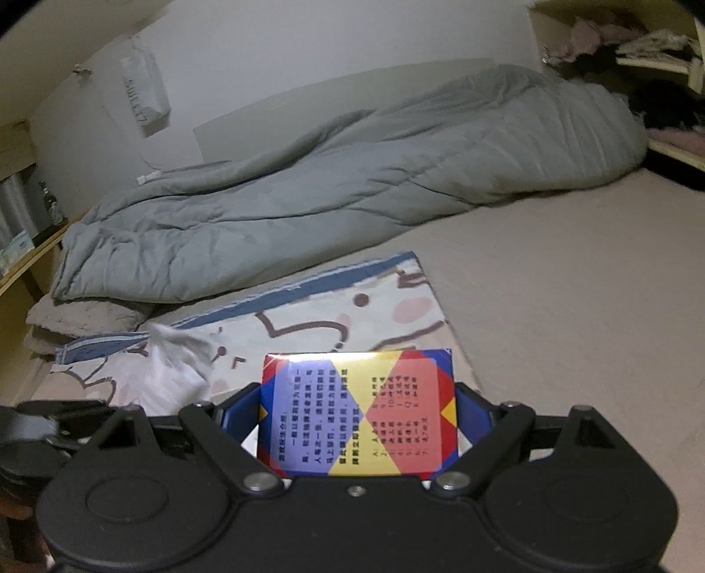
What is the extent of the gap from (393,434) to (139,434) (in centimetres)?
8.5

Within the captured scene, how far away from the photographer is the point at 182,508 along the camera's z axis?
0.140ft

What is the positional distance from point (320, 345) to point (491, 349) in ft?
0.794

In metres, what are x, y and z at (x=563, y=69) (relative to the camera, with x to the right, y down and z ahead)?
(0.786, -0.911, 0.831)

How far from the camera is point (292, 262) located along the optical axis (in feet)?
2.276

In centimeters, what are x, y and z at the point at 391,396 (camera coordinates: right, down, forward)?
(1.2, 3.4, 12.1)

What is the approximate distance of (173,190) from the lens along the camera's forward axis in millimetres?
853

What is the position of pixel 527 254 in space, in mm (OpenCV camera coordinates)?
(300, -93, 530)

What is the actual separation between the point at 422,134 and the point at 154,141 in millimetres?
997

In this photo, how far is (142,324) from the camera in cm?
74.6

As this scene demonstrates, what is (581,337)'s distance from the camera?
0.355m

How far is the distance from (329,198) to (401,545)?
2.332ft

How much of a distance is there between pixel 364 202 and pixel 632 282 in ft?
1.805

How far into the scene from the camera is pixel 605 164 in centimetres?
62.0

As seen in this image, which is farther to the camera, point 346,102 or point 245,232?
point 346,102

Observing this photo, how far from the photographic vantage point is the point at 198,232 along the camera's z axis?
750 mm

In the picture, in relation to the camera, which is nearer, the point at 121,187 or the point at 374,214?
the point at 374,214

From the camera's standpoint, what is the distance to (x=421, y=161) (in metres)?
0.675

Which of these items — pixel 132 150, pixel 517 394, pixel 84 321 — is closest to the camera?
pixel 517 394

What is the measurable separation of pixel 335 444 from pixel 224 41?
1.296m

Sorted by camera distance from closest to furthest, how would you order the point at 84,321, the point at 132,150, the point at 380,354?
the point at 380,354
the point at 84,321
the point at 132,150

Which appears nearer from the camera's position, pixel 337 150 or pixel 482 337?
pixel 482 337

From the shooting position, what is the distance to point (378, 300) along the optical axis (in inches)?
20.32
